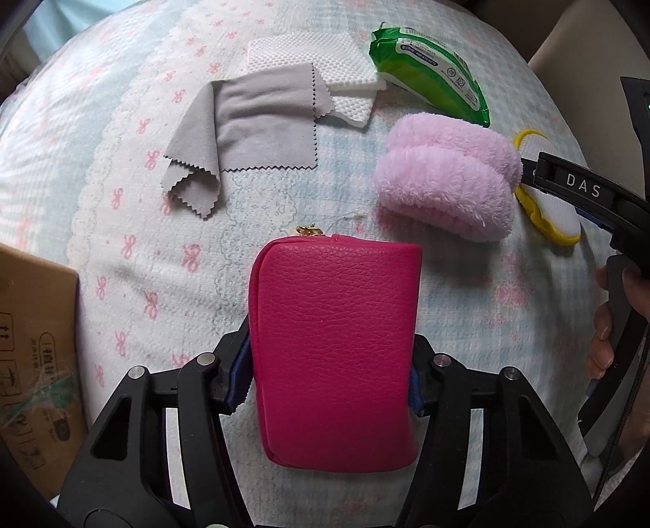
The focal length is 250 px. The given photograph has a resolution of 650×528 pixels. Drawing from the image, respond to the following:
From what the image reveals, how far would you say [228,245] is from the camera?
4.83 inches

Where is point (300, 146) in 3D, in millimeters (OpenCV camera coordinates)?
(-15, -60, 139)

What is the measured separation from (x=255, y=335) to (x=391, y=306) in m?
0.046

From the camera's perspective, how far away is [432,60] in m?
0.123

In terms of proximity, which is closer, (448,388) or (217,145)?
(448,388)

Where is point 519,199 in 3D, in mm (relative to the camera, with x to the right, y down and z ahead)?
(142, -37, 141)

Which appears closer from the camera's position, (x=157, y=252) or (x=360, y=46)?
(x=157, y=252)

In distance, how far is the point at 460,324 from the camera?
119 millimetres

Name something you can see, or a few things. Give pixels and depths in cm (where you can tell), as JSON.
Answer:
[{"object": "pink pouch", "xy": [337, 349], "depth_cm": 7.4}, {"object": "bed", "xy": [122, 228], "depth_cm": 12.0}, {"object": "cardboard box", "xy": [37, 366]}]

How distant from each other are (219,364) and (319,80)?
0.170m

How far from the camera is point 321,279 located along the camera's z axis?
0.079m

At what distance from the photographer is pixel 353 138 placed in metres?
0.143

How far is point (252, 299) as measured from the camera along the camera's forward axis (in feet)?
0.266

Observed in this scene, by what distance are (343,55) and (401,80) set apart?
0.052 metres

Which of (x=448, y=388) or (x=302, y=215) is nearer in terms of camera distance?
(x=448, y=388)

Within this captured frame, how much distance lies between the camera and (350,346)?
7.4cm

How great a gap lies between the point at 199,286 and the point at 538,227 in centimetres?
21.9

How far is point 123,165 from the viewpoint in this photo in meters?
0.129
